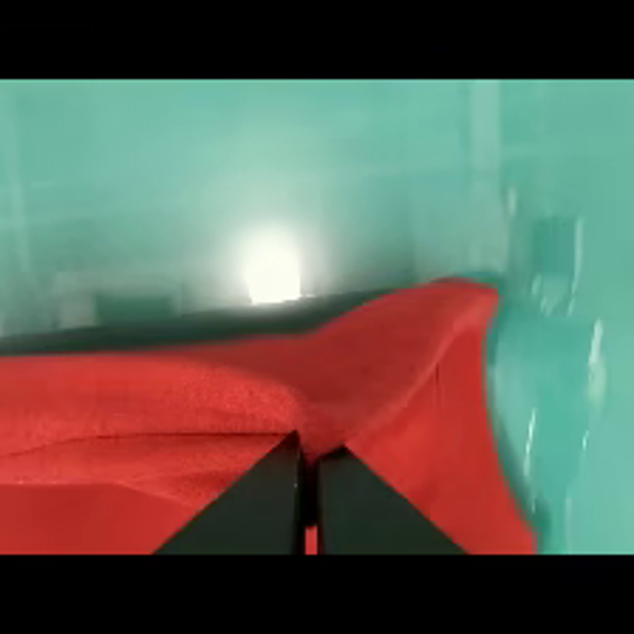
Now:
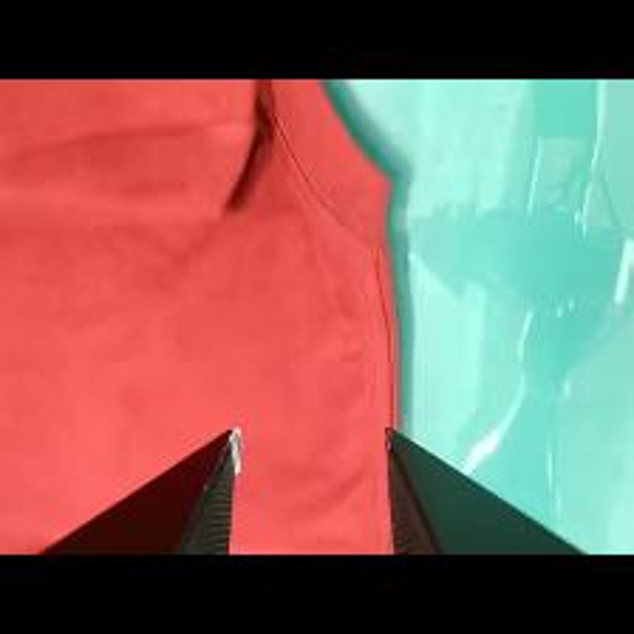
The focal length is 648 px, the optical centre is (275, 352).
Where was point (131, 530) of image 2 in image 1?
on the gripper
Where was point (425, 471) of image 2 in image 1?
on the gripper
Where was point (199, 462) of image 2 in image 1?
on the gripper
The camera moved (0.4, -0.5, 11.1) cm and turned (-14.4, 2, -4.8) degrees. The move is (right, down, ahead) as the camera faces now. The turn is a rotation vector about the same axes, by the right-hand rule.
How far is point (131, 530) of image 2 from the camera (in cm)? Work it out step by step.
In image 1: it moves with the camera, so can't triangulate
Depth by eye ≈ 11.0 cm
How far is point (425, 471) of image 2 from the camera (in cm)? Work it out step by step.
In image 1: it moves with the camera, so can't triangulate
Depth by eye ≈ 14.4 cm
